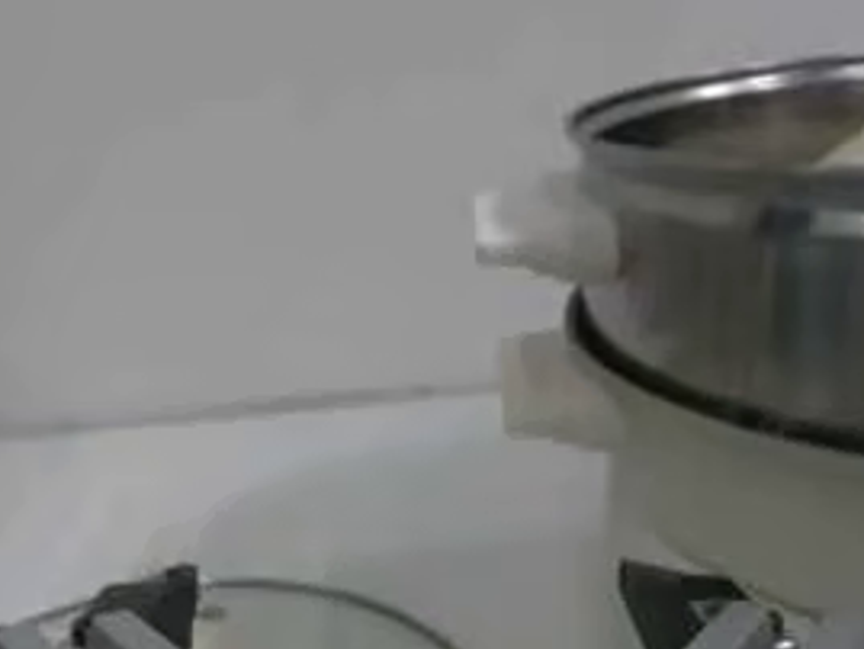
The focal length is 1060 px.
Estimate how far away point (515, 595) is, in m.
0.493
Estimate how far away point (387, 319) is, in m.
0.724
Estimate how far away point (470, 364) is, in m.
0.733
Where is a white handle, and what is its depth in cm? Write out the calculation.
Pixel: (544, 226)
Endpoints: (476, 228), (615, 228)
Apparent span = 615 - 476 = 139 px
Real span ≈ 4.8 cm
Distance from the camera = focal length · real span / apparent span = 1060 · 4.8 / 139 = 36.6 cm
